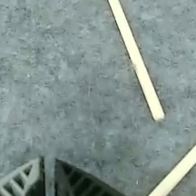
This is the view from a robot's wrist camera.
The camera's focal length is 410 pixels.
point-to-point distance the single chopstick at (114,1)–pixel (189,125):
7 cm
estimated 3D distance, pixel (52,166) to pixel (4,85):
4 cm
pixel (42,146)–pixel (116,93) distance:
4 cm
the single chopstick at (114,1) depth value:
20 cm
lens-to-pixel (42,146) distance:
16 cm
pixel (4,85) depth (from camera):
17 cm
